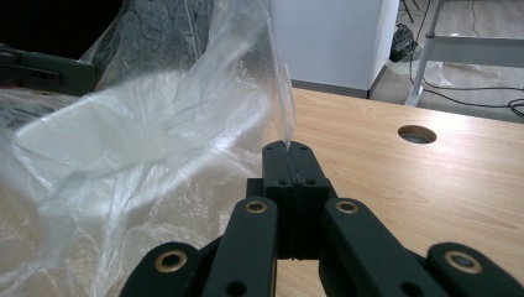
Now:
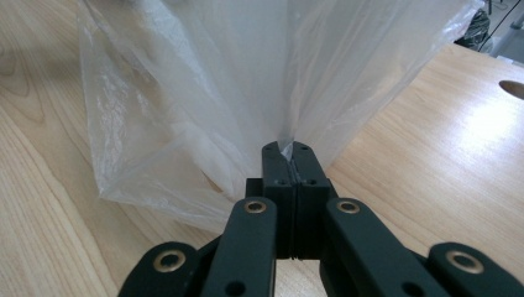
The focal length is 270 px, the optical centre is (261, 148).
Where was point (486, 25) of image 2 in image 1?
[410, 35]
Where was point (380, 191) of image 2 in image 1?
[303, 284]
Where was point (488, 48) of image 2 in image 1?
[419, 54]
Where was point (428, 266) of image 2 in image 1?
on the gripper
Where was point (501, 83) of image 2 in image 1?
[400, 130]
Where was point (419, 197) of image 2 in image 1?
hidden
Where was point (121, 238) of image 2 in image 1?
out of view
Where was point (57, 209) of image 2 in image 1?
out of view
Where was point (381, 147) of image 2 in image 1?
hidden
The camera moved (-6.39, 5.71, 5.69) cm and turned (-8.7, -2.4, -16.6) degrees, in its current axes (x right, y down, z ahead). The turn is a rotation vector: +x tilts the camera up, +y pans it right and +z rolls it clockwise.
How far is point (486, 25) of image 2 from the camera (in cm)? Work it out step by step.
In image 1: (410, 35)
Lens distortion: small
Without the rotation = (410, 35) rotated by (8.7, 2.4, 16.6) degrees = (471, 35)
Disparity in x = 471 - 486 = -15 px
Pixels from centre = 471 - 261 = 210 px
Depth = (focal length * move right - pixels from centre * move ahead) / disparity = (270 * (-6.39) - 210 * 5.69) / (-15) = (-1725.3 - 1194.9) / (-15) = -2920.2 / (-15) = 194.7 cm
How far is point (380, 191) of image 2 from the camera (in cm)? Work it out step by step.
In image 1: (303, 284)
Lens distortion: small
Without the rotation = (303, 284) rotated by (8.7, 2.4, 16.6) degrees = (279, 244)
Disparity in x = 279 - 380 = -101 px
Pixels from centre = 279 - 261 = 18 px
Depth = (focal length * move right - pixels from centre * move ahead) / disparity = (270 * (-6.39) - 18 * 5.69) / (-101) = (-1725.3 - 102.42) / (-101) = -1827.72 / (-101) = 18.1 cm
